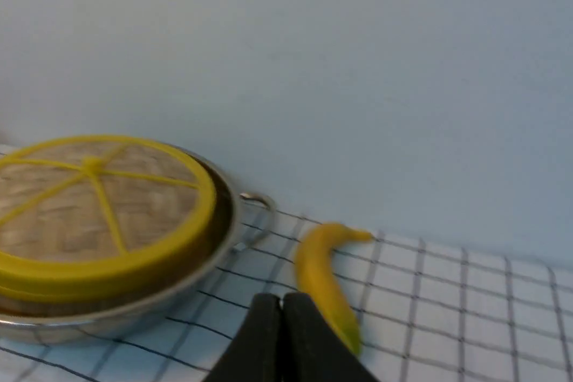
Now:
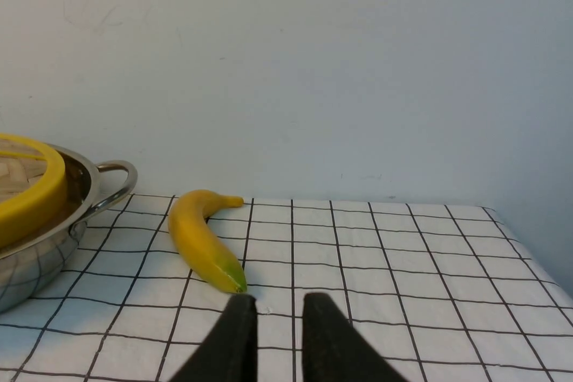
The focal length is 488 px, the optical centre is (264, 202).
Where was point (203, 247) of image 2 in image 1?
[325, 301]
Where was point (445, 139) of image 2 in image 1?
out of view
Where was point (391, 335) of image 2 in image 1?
out of view
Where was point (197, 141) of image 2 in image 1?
[332, 166]
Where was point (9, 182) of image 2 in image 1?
[164, 217]
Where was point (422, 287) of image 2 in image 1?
out of view
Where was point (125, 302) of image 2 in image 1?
hidden
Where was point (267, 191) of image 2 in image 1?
[396, 225]
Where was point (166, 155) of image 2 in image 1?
[300, 174]
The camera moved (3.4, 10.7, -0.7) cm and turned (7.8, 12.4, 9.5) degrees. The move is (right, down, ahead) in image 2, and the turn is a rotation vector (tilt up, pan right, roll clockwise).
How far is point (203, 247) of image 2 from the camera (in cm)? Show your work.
Same point in image 1: (325, 301)
Lens distortion: small
With the camera's turn undone = (325, 301) rotated by (-7.8, -12.4, -9.5) degrees = (241, 368)
Shift in y = 368 - 247 = 121 px
Pixels from centre = 368 - 202 = 166 px
Depth = (focal length · move down - pixels from centre · move ahead) / shift = (488 · 10.7 - 166 · (-0.7)) / 121 = (5221.6 - (-116.2)) / 121 = 5337.8 / 121 = 44.1 cm
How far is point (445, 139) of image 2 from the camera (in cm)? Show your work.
Same point in image 1: out of view, so can't triangulate
Depth by eye ≈ 57.3 cm
